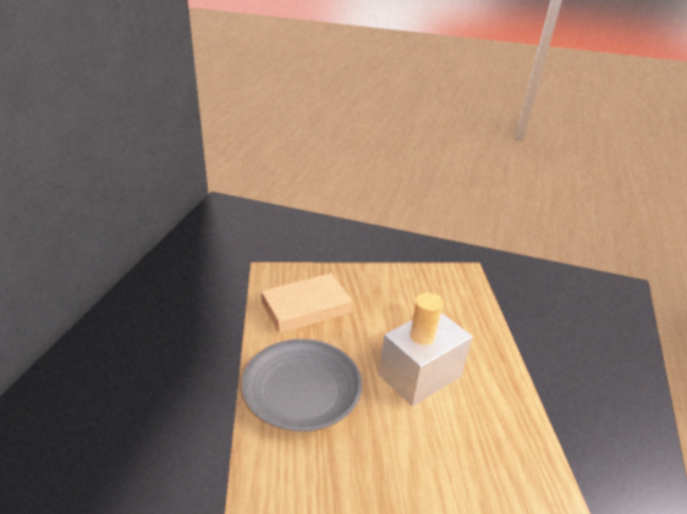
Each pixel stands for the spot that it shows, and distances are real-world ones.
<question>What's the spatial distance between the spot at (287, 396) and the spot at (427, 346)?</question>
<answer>18.7 centimeters.</answer>
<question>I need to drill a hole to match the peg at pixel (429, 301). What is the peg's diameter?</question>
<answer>3.2 centimeters.</answer>
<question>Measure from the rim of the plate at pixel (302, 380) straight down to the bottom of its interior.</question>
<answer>1.7 centimeters.</answer>
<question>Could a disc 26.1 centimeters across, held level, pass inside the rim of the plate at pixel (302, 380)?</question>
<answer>No.</answer>
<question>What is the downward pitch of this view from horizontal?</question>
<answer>36 deg.</answer>
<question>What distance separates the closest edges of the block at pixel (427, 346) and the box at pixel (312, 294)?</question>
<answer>11.8 centimeters.</answer>
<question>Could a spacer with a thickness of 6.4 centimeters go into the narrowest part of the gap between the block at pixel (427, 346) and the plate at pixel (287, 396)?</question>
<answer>No.</answer>
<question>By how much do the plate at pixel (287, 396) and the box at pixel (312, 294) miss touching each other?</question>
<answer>3.5 centimeters.</answer>
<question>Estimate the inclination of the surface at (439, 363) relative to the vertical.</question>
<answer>1 deg.</answer>
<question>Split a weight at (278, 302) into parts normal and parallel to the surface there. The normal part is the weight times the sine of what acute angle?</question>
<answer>89 deg.</answer>
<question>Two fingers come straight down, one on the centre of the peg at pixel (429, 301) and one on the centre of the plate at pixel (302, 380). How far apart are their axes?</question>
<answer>15.3 centimeters.</answer>
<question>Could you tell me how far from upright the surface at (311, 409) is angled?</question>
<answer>90 deg.</answer>
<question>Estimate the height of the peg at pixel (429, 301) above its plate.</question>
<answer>5.7 centimeters.</answer>
